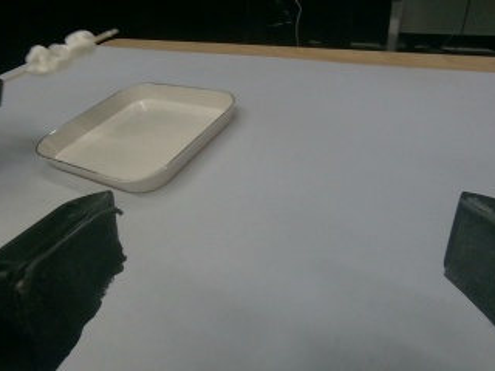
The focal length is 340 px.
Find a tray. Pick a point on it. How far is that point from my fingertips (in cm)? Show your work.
Where the fingertips would meet: at (273, 204), depth ≈ 11.2 cm
Tray: at (130, 142), depth ≈ 31.9 cm
Forward = object depth − fingertip depth = 31.9 − 11.2 = 20.7 cm
Right of the fingertips ≈ -11.9 cm
Down from the fingertips ≈ -4.7 cm
Straight-line distance = √(forward² + right² + down²) = √(20.7² + (-11.9)² + (-4.7)²) = 24.3 cm
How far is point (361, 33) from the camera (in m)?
1.639
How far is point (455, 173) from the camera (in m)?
0.231
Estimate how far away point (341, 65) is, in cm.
39.8
